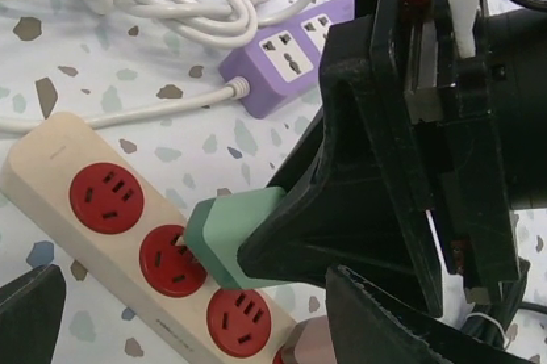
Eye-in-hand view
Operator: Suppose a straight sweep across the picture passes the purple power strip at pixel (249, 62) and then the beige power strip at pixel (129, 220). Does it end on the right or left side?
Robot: left
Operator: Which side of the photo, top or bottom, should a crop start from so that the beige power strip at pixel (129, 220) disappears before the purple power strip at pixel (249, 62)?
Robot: bottom
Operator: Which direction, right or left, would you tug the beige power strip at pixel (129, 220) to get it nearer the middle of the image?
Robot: right
